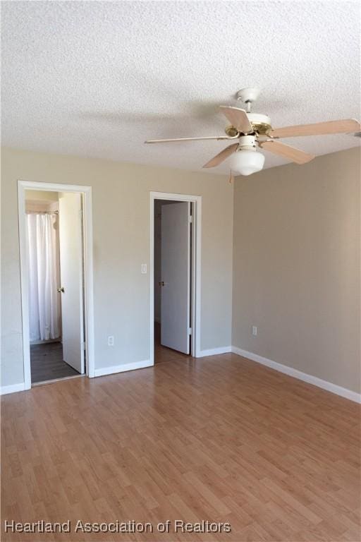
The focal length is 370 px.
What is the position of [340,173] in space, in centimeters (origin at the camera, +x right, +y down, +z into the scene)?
(159, -97, 366)

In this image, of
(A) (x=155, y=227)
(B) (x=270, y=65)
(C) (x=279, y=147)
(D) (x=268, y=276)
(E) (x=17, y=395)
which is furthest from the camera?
(A) (x=155, y=227)

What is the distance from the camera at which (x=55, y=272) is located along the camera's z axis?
571cm

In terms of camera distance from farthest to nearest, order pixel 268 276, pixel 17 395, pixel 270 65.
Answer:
pixel 268 276 → pixel 17 395 → pixel 270 65

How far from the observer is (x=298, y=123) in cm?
286

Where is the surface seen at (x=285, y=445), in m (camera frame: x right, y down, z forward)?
(0.80, 1.33, 2.82)

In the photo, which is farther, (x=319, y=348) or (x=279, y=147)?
(x=319, y=348)

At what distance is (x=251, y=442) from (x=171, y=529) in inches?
41.1

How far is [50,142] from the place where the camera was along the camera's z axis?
3.36 metres

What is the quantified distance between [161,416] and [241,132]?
2.44m

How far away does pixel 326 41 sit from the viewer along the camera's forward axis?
1687 millimetres

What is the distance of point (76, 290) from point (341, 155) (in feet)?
10.5

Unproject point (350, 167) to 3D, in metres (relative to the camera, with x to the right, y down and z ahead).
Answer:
(1.64, -1.00, 3.57)

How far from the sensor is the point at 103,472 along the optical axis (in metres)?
2.49

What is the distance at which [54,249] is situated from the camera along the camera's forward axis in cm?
572

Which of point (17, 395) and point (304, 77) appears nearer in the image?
point (304, 77)

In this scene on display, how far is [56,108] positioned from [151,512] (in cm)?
261

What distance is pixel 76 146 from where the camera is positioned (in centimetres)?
351

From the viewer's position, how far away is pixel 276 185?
173 inches

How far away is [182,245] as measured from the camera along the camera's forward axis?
4.98m

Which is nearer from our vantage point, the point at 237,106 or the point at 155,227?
the point at 237,106

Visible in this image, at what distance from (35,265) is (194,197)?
105 inches

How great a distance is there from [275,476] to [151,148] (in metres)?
2.90
